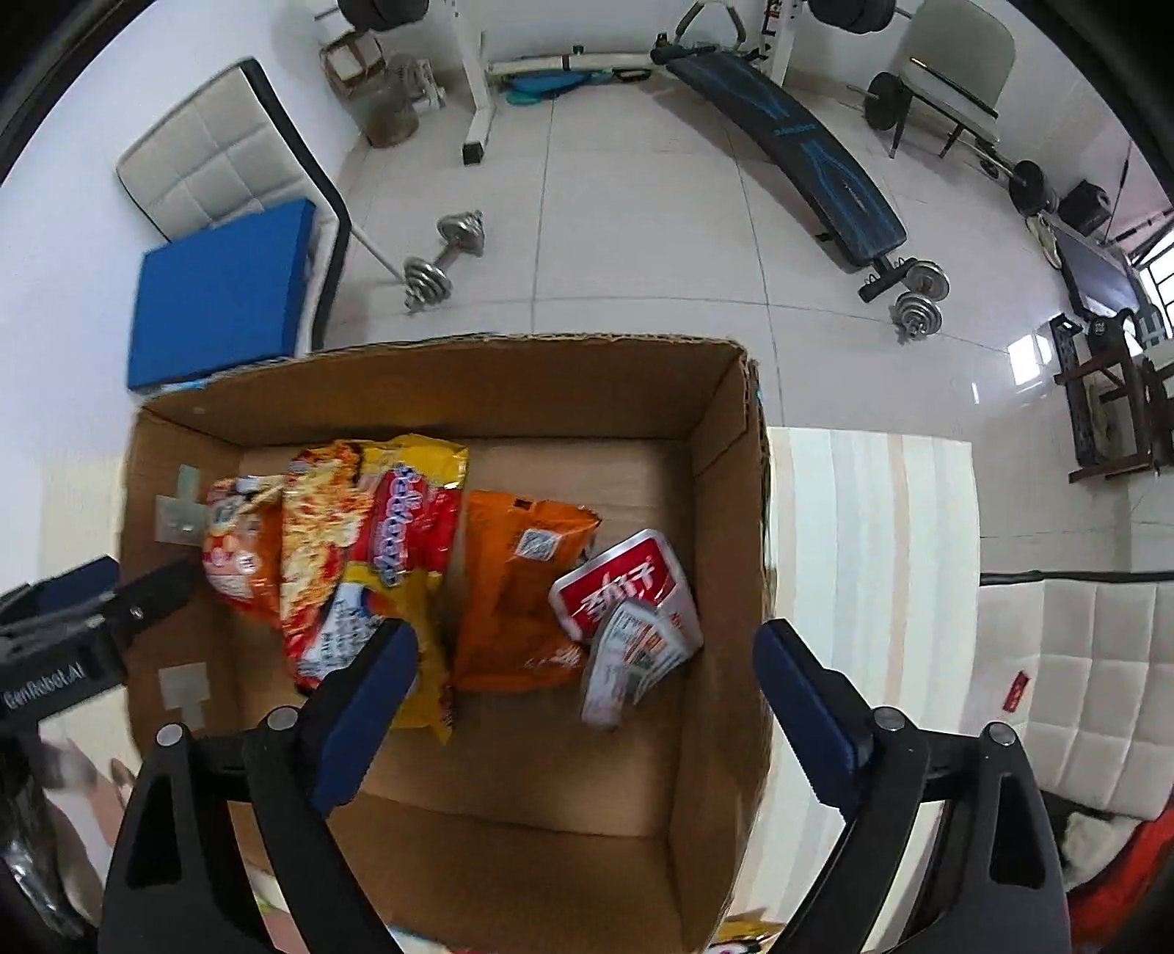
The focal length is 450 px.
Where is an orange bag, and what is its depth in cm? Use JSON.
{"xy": [519, 544], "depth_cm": 20.7}
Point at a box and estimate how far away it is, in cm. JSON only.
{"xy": [540, 833], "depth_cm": 21.4}
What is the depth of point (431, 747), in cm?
23.0
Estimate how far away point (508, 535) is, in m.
0.211
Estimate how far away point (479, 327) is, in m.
1.029
